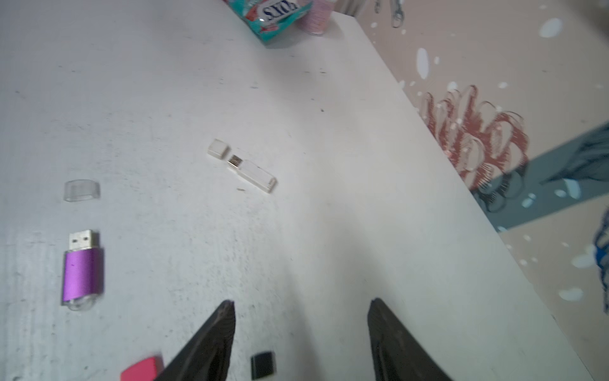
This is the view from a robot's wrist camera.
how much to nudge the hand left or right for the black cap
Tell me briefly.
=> 3.2 centimetres left, roughly.
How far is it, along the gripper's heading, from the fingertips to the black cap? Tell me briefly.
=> Something like 3.0 centimetres.
